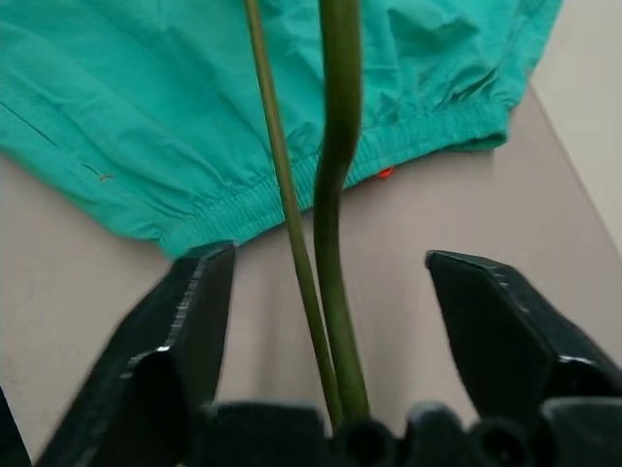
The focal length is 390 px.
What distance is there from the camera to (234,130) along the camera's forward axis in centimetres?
21.8

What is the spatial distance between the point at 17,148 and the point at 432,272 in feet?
0.679

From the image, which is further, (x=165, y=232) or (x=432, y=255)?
(x=165, y=232)

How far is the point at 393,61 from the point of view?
224mm

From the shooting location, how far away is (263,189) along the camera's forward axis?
0.212 meters

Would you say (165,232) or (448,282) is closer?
(448,282)

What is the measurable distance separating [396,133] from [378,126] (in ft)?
0.040

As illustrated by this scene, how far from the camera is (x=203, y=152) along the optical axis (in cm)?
21.2

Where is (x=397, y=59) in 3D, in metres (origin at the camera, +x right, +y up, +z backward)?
(0.053, 0.103, -0.227)

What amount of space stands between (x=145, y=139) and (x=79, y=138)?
3.4 cm

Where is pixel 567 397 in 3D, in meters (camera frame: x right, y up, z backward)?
(0.041, -0.026, -0.061)

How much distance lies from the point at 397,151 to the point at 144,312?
0.194 meters

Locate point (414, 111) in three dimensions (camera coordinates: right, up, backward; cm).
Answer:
(6.5, 7.5, -23.6)

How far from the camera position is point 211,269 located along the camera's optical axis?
0.076 metres

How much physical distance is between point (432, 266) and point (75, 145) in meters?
0.191

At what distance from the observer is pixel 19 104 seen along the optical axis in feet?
0.647

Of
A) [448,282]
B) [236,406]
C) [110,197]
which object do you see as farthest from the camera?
[110,197]

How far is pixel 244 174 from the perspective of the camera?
8.34 inches

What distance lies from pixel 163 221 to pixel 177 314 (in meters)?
0.144

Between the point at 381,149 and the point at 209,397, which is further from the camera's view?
the point at 381,149

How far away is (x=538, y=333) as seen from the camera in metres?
0.062

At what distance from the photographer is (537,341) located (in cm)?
6.1

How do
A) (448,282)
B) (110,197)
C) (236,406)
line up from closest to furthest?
1. (236,406)
2. (448,282)
3. (110,197)
